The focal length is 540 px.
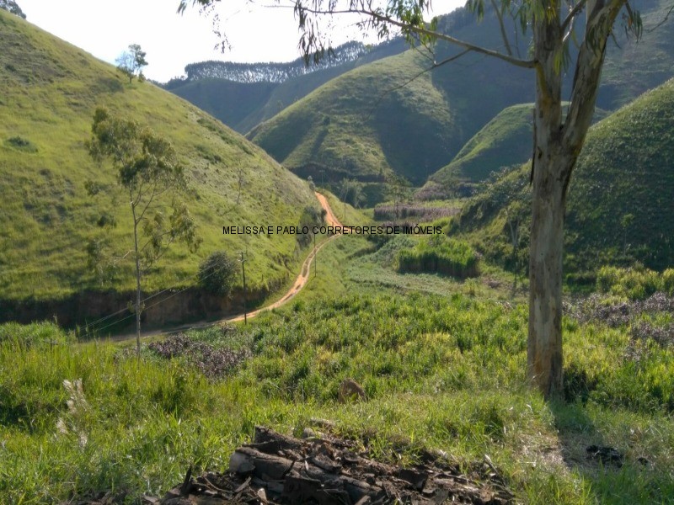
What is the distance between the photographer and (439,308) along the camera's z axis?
14000 mm

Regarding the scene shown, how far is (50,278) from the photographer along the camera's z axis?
26.9m

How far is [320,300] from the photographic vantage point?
17.0 meters

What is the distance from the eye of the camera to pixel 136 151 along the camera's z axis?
21.2 m

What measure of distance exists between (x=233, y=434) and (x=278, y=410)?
66 centimetres

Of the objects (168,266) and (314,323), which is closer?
(314,323)

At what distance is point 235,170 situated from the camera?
4525 cm

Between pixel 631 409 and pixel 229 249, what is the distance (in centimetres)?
2769

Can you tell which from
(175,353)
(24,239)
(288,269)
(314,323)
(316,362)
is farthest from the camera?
(288,269)

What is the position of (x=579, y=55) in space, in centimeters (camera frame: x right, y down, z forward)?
(302, -246, 673)

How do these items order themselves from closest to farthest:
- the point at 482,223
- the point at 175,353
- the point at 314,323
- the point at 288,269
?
1. the point at 314,323
2. the point at 175,353
3. the point at 288,269
4. the point at 482,223

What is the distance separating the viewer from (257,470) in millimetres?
3412

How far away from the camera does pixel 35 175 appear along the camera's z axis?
32656mm

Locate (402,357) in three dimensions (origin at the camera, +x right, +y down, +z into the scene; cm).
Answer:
(126, 202, 1038)

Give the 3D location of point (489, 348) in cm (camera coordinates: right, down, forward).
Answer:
(283, 179, 998)

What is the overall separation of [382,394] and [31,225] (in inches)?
1148

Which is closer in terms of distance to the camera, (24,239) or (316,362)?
(316,362)

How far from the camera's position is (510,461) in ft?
12.8

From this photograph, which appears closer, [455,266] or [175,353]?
[175,353]

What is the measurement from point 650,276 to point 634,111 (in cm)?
1602

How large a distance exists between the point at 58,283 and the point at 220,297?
7925mm

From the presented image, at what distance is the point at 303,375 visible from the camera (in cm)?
1005

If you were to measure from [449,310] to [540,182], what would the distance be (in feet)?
21.0
